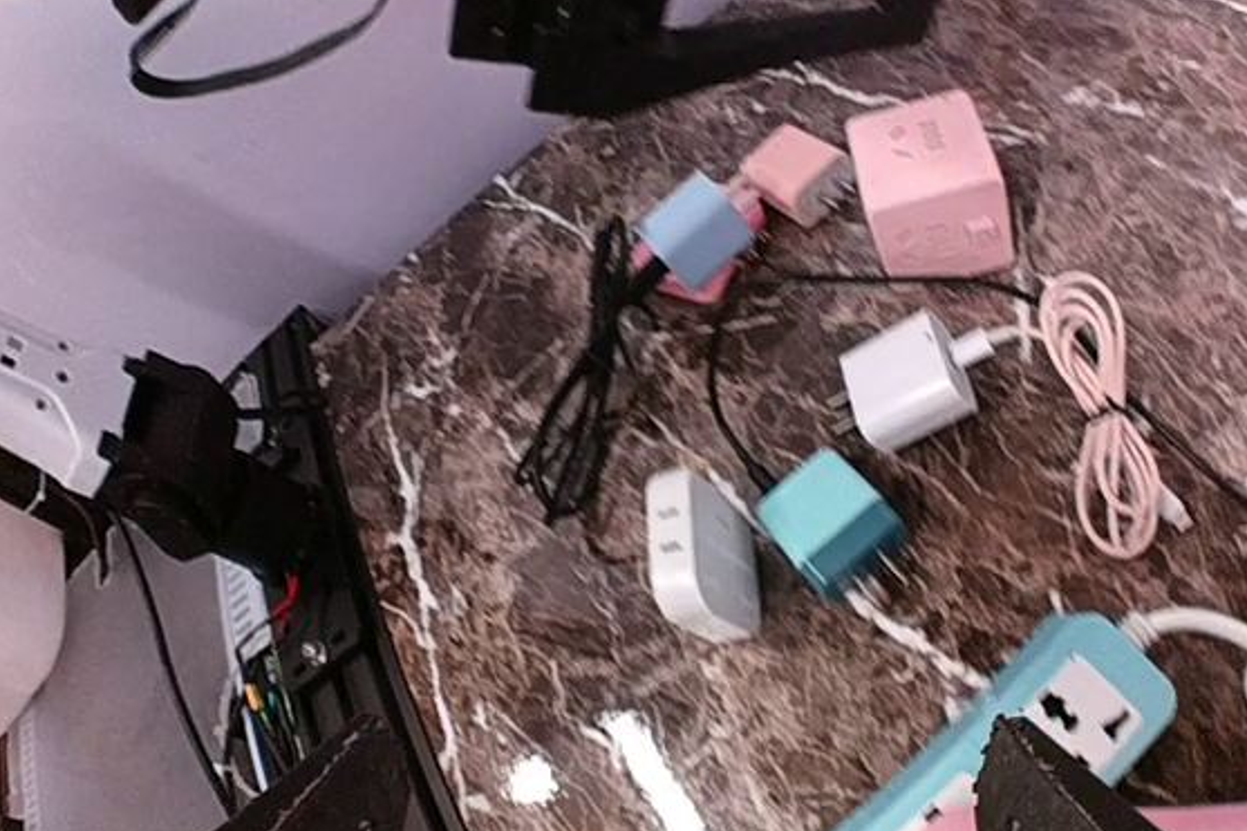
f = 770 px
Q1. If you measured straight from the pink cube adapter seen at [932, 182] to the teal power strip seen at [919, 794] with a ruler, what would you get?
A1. 0.226 meters

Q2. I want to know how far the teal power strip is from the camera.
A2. 0.202 meters

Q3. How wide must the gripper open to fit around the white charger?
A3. 0.046 meters

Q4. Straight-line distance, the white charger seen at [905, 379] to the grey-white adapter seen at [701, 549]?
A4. 0.102 meters

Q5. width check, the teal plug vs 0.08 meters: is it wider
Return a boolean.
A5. false

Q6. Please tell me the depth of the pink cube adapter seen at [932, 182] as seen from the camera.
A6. 0.294 meters

